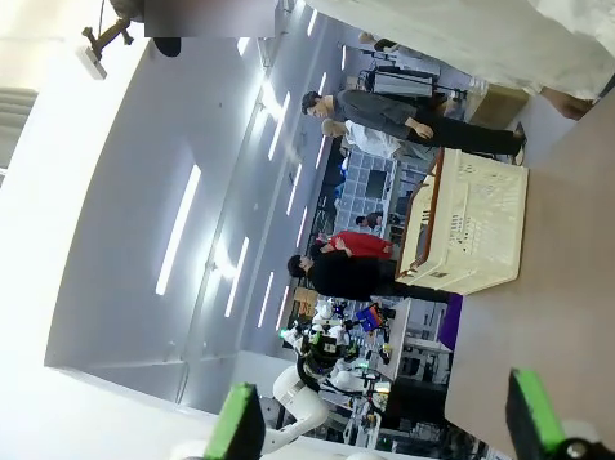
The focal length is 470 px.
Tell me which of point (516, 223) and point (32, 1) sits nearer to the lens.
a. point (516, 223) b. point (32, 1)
a
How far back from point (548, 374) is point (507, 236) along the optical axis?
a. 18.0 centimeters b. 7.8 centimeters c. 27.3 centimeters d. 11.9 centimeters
a
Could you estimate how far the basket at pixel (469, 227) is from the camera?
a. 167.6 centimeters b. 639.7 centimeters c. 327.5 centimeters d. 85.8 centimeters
d
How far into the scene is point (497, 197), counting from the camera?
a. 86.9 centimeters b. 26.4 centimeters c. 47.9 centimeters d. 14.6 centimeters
a
